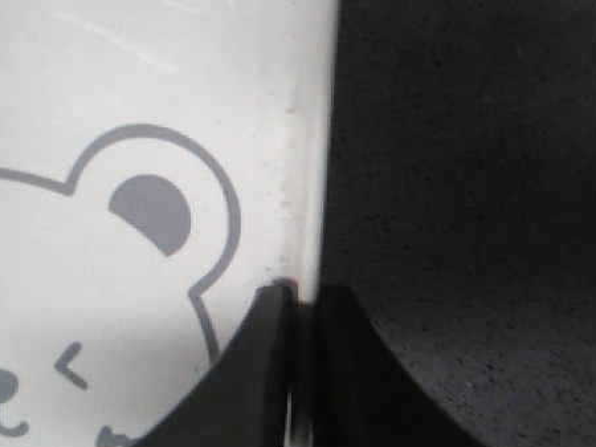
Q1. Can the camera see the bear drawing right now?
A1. Yes.

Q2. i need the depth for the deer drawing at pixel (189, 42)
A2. I can't tell, because I don't see any deer drawing.

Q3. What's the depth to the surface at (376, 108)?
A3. The camera is 301 mm from the surface at (376, 108).

